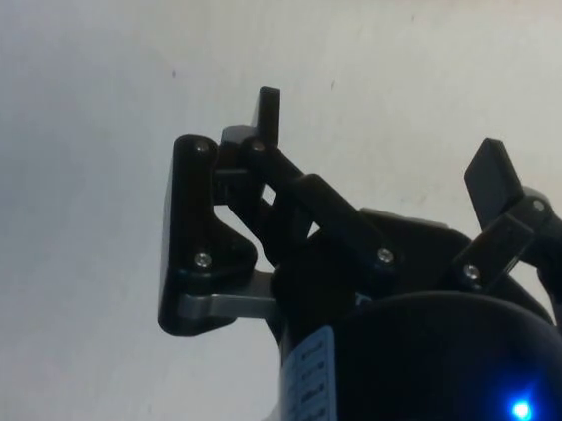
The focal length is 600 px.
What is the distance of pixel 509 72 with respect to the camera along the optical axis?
0.463 metres

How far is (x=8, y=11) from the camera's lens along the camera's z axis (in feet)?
1.332

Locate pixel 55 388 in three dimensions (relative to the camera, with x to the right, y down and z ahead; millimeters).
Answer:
(-213, 168, 578)

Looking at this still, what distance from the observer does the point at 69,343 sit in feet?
1.813

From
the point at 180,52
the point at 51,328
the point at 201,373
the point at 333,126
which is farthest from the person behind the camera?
the point at 201,373

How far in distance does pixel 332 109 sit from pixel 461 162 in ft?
0.393

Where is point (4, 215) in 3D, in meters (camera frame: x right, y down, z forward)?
(-0.216, 0.004, 0.481)

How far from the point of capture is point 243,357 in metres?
0.582

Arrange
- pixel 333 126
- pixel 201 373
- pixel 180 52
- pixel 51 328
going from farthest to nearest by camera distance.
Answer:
pixel 201 373
pixel 51 328
pixel 333 126
pixel 180 52

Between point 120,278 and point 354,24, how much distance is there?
11.18 inches

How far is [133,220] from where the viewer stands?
0.495 meters

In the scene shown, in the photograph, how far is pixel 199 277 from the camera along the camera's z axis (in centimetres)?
14.9

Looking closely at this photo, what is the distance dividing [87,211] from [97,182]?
0.029 m

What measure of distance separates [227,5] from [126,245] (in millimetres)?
212

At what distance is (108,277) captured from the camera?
1.710 ft

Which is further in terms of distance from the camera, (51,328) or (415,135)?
(51,328)

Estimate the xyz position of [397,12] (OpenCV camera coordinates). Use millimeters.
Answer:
(82, -140, 432)

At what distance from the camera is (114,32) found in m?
0.420

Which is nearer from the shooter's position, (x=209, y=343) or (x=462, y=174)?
(x=462, y=174)

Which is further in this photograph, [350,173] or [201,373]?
[201,373]

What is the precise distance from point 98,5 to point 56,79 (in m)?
0.061

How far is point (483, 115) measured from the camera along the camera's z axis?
478 mm

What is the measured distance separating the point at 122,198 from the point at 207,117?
0.317ft
